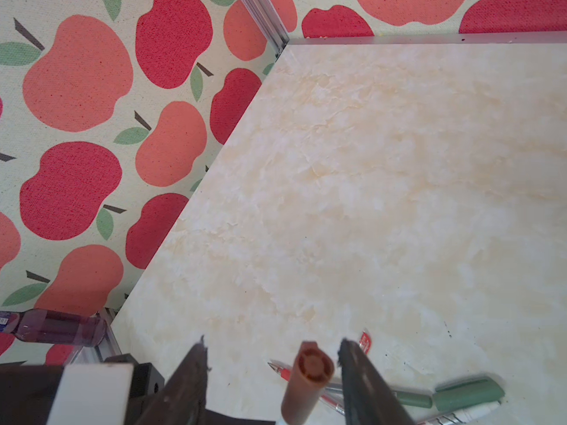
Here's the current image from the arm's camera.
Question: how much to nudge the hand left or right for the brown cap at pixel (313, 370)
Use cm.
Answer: Approximately 1.4 cm to the right.

